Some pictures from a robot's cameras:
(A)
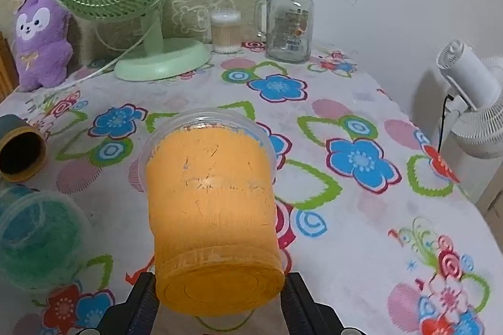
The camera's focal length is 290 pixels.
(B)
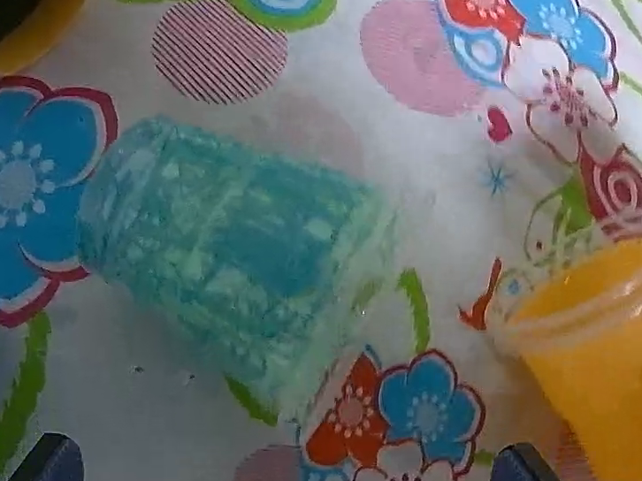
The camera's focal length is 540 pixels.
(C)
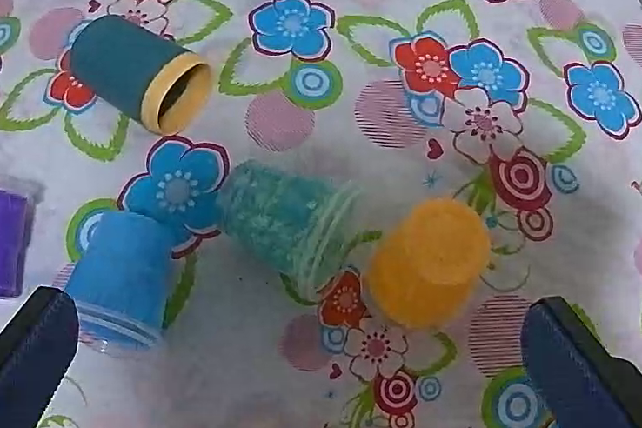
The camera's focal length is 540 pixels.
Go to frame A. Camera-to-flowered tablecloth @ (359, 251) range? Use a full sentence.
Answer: The z-distance from the camera to the flowered tablecloth @ (359, 251) is 20.0 cm.
